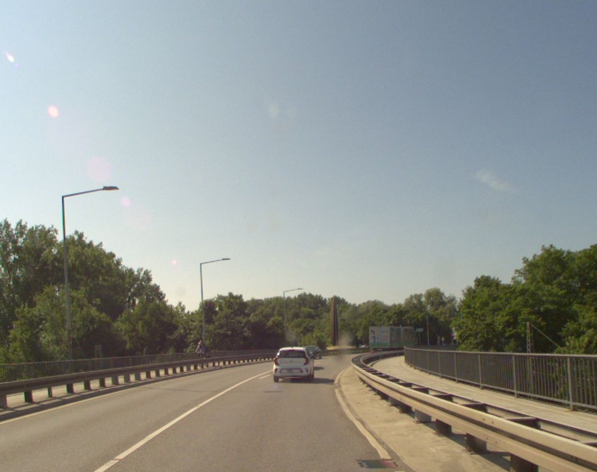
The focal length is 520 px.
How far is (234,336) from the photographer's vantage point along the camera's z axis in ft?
211

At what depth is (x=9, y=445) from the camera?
723 centimetres

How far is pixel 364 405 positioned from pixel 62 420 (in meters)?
6.81

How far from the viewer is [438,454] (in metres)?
6.40

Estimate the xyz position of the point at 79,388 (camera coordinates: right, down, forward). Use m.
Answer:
(-7.78, 5.16, 16.85)

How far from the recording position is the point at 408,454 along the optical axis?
6.57m

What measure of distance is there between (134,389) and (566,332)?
69.5 m

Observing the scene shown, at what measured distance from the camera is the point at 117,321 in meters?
76.0

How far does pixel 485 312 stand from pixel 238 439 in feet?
249

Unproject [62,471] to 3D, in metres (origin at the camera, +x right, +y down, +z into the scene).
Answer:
(-2.89, 2.78, 5.63)

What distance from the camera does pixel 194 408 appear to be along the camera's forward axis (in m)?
11.9

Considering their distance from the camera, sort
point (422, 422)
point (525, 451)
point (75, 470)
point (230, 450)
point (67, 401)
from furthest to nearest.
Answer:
point (67, 401), point (422, 422), point (230, 450), point (75, 470), point (525, 451)

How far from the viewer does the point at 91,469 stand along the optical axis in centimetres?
565

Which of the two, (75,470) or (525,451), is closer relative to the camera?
(525,451)

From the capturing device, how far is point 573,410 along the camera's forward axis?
30.5ft

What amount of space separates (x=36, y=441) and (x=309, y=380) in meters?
14.5

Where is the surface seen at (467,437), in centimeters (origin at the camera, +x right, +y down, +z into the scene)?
(210, 248, 643)

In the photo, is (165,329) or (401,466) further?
(165,329)

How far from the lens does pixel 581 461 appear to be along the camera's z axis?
12.4ft

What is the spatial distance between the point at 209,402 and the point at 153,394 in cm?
348

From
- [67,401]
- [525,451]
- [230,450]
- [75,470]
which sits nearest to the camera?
[525,451]

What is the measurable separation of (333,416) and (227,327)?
53774 mm

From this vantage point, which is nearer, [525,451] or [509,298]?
[525,451]
